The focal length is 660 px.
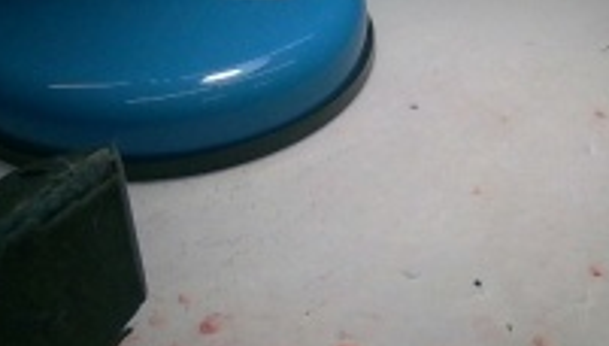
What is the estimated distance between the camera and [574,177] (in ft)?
0.624

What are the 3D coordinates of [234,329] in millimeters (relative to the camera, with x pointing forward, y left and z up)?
(159, 16, -37)

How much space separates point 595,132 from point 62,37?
167 millimetres

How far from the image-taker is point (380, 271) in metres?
0.169

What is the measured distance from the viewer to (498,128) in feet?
0.686

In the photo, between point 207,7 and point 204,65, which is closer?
point 204,65

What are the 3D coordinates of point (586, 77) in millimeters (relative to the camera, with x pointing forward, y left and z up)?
(228, -103, 35)

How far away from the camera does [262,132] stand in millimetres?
201

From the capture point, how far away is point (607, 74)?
229mm

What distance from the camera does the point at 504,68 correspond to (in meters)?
0.235

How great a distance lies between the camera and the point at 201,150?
0.197 meters

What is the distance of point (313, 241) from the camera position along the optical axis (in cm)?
17.8

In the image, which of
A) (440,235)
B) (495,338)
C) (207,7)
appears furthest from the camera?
(207,7)

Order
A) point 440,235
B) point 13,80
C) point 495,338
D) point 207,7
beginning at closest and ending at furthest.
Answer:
point 495,338
point 440,235
point 13,80
point 207,7

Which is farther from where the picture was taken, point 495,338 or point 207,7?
point 207,7

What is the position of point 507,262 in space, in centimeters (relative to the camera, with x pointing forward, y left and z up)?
(16.7, -5.4, -2.4)

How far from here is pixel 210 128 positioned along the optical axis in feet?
0.639

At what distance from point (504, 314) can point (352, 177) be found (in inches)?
2.47

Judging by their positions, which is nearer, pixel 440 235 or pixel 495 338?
pixel 495 338

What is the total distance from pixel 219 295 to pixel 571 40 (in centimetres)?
17.0

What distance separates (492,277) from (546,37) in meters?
0.126

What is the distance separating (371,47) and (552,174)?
0.082 m

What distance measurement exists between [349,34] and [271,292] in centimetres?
9.5
